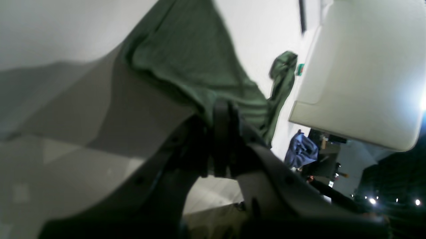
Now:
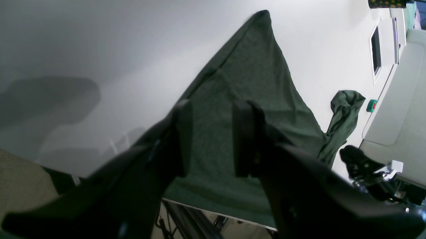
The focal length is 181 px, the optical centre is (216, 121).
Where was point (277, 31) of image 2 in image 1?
out of view
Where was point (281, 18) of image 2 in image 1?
out of view
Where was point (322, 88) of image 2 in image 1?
[254, 59]
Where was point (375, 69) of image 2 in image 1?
[302, 33]
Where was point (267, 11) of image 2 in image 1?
out of view
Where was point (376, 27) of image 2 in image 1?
out of view
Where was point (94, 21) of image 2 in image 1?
out of view
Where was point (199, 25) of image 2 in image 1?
out of view
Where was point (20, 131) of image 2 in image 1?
out of view
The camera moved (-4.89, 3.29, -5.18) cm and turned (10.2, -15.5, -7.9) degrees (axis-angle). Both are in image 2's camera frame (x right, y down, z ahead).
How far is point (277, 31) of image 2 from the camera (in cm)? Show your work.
Same point in image 1: out of view, so can't triangulate
Depth ≈ 29.8 cm
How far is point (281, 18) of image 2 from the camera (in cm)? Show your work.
Same point in image 1: out of view, so can't triangulate
Depth ≈ 29.7 cm
